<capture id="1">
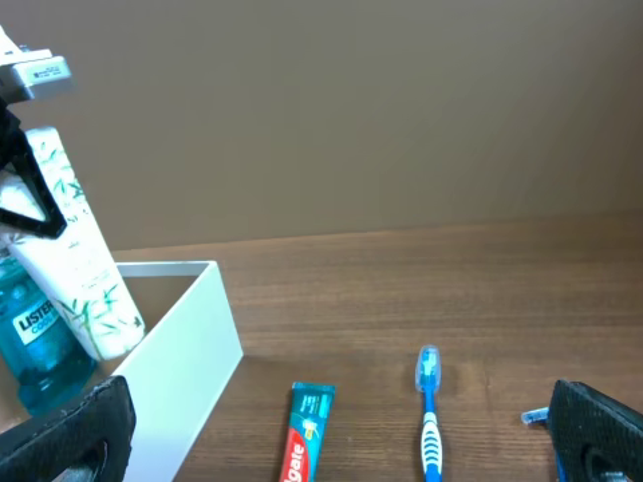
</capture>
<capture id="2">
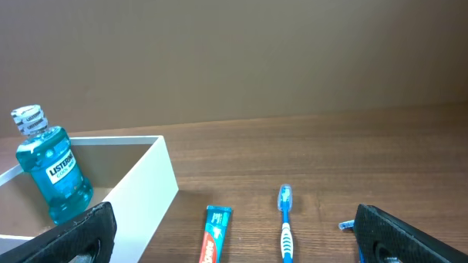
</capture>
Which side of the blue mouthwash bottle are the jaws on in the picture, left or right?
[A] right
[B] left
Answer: [A]
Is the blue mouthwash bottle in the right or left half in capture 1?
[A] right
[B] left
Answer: [B]
